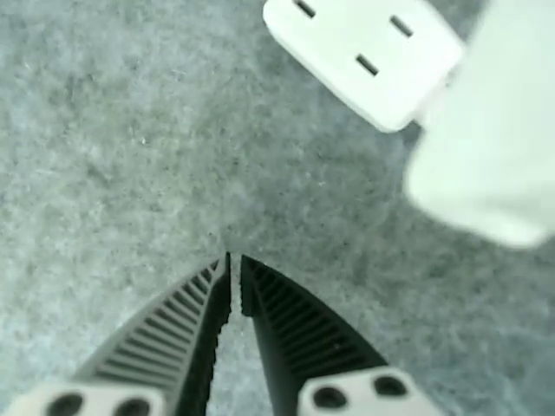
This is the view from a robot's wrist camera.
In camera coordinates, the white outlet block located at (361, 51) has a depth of 4 inches.
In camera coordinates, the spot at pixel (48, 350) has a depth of 6 inches.
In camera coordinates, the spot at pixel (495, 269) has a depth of 5 inches.
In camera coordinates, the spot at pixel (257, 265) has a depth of 5 inches.
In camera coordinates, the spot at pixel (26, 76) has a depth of 6 inches.
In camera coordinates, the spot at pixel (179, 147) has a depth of 5 inches.
